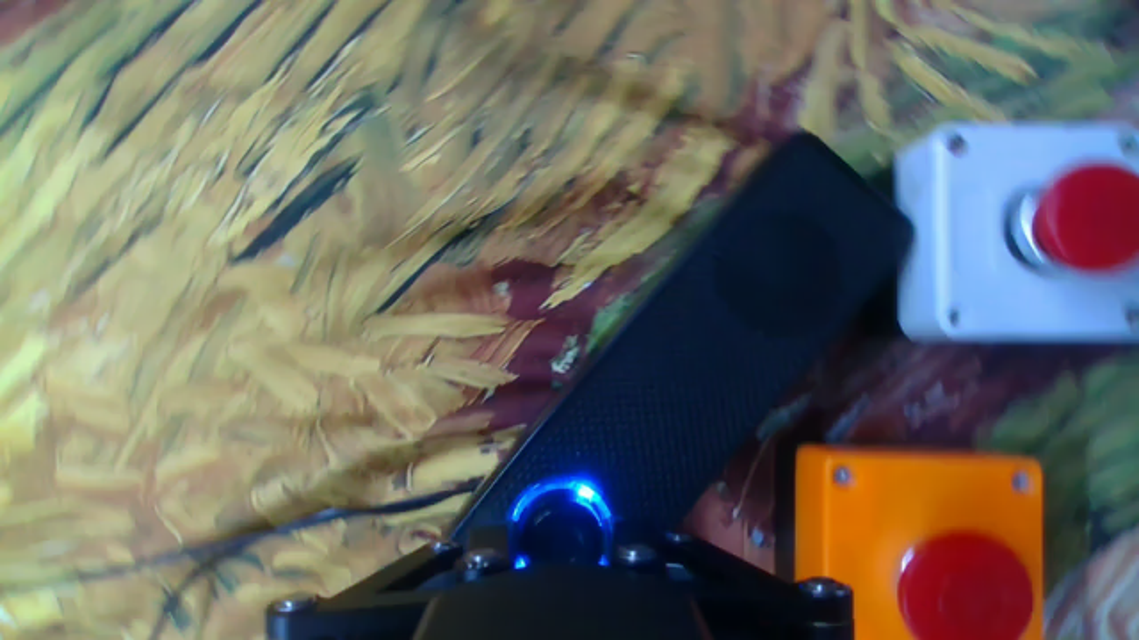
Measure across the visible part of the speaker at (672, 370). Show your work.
Actual size ≈ 5.6 cm
Endpoints: (623, 327), (748, 436)
Size in the image = √((748 − 623)² + (436 − 327)²) = 166 px
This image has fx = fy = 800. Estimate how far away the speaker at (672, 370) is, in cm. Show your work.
Distance from the camera = focal length × actual size ÷ size in the image = 800 × 5.6 ÷ 166 = 27.0 cm
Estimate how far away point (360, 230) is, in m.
0.332
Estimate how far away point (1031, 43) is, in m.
0.333
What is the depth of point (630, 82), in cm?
33.5
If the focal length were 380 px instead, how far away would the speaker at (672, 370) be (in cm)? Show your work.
Distance from the camera = focal length × actual size ÷ size in the image = 380 × 5.6 ÷ 166 = 12.8 cm
